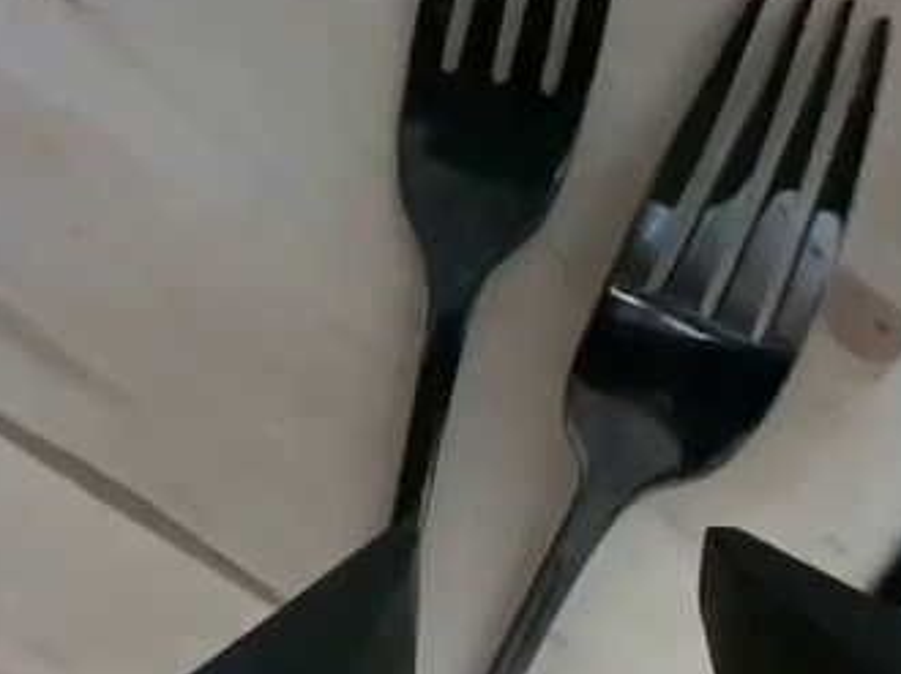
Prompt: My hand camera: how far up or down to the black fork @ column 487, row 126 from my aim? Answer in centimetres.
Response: 5.1 cm up

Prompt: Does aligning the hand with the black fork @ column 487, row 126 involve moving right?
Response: no

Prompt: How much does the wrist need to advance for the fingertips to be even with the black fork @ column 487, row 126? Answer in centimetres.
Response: 2.5 cm

